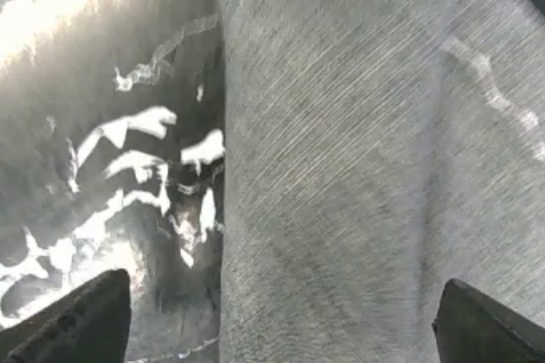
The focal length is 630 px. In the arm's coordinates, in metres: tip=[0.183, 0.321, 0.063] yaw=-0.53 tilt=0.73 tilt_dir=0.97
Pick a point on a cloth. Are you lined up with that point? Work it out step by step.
Cloth: pixel (424, 139)
Going straight down, the gripper lands at: (270, 262)
Gap right in the picture ≈ 0.043 m
Gap up in the picture ≈ 0.034 m
Picture right, in the arm's axes = (cos(yaw), sin(yaw)) = (cos(-0.53), sin(-0.53)) = (0.863, -0.506)
Picture up, in the arm's axes = (-sin(yaw), cos(yaw)) = (0.506, 0.863)
Move = gap right * picture right + gap up * picture up = 0.043 * (0.863, -0.506) + 0.034 * (0.506, 0.863) = (0.054, 0.008) m
Goal = tip + move = (0.183, 0.321) + (0.054, 0.008) = (0.237, 0.329) m
Distance to move = sqrt(0.054^2 + 0.008^2) = 0.055 m
Lined up (within 0.02 m)? 0.055 >= 0.02, so no
